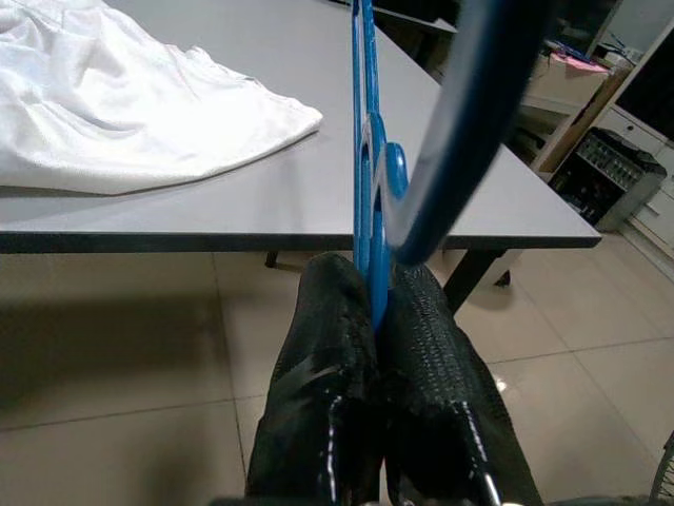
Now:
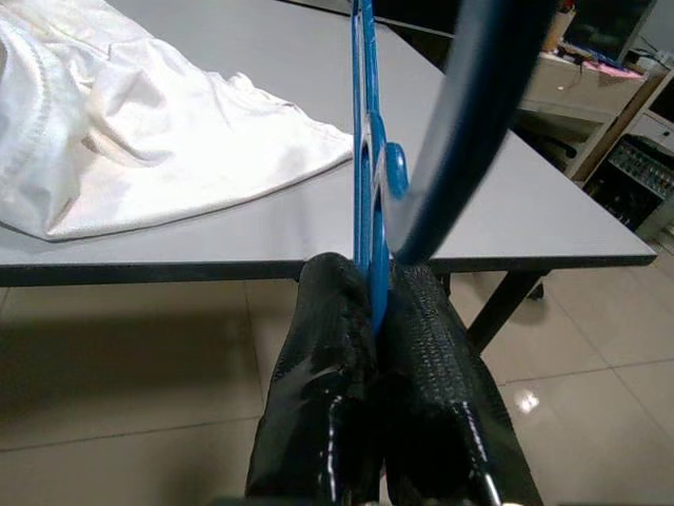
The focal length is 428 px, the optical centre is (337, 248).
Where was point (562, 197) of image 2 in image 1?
[522, 180]
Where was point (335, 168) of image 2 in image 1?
[301, 141]
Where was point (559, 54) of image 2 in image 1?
hidden
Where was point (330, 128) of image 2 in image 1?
[293, 101]
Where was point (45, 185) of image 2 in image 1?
out of view
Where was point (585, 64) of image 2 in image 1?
[552, 56]
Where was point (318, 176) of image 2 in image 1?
[285, 149]
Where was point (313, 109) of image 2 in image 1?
[280, 86]
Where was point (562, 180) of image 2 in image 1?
[523, 165]
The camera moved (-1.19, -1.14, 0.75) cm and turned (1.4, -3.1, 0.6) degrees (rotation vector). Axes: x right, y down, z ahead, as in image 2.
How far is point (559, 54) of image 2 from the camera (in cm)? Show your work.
In image 1: hidden, so can't triangulate
Estimated depth ≈ 108.1 cm
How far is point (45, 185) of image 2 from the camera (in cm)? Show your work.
In image 1: out of view, so can't triangulate
Estimated depth ≈ 22.2 cm
